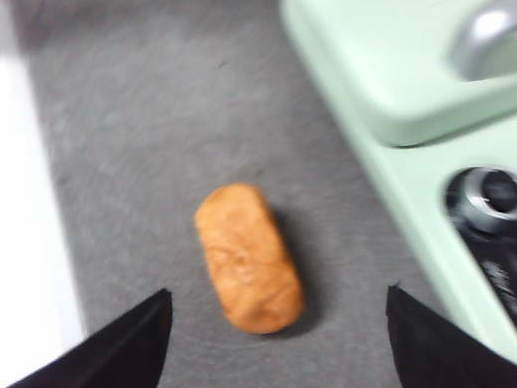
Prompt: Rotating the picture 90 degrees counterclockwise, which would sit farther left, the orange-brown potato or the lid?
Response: the lid

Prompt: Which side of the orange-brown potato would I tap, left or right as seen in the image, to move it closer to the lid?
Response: left

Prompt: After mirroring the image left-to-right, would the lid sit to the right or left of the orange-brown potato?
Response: left

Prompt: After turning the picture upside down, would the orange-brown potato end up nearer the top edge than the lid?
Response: yes

